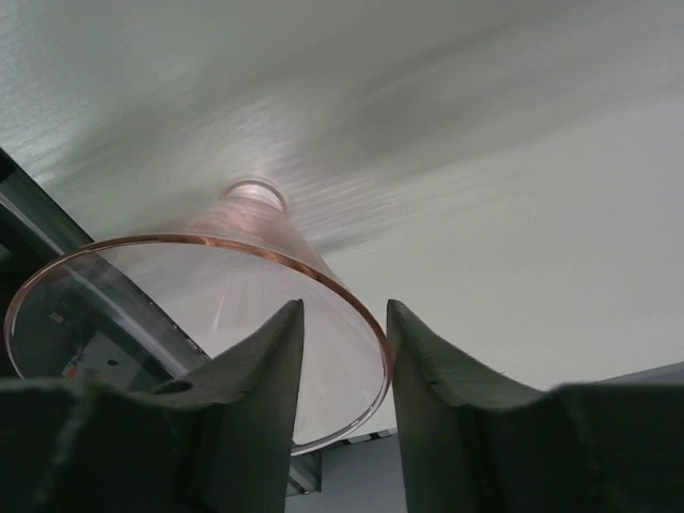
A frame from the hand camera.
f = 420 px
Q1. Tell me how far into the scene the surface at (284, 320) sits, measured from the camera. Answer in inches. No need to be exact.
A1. 5 inches

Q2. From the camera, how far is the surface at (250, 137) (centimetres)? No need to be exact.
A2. 18 centimetres

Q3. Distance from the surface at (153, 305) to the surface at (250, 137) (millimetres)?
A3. 127 millimetres

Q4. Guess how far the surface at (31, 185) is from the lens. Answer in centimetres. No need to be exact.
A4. 20 centimetres

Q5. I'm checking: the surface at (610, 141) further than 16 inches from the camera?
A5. No

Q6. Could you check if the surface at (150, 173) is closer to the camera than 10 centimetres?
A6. No

